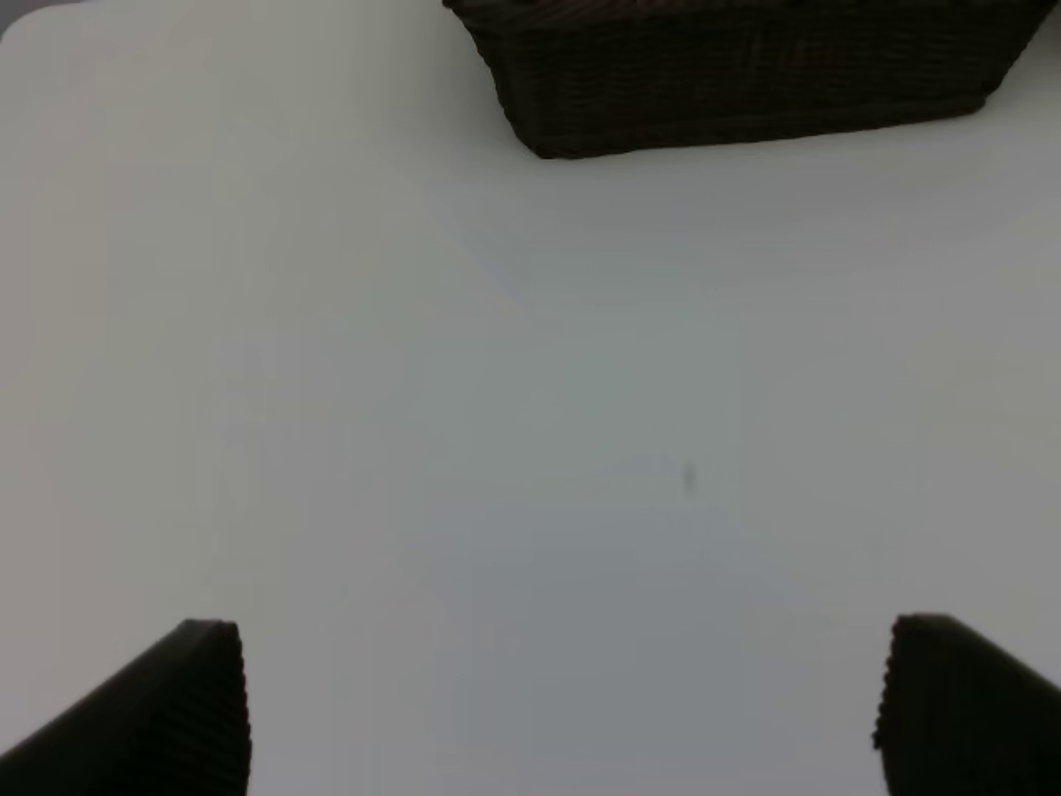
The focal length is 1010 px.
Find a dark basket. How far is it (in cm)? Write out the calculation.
Pixel: (746, 75)
Edges: (493, 79), (1002, 79)
Span in pixels = 1002 - 493 = 509 px
Physical span ≈ 24.1 cm
Depth = focal length × physical span / span in pixels = 1010 × 24.1 / 509 = 47.8 cm
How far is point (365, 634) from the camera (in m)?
0.369
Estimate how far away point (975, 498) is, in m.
0.387
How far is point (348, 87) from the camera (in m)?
0.549
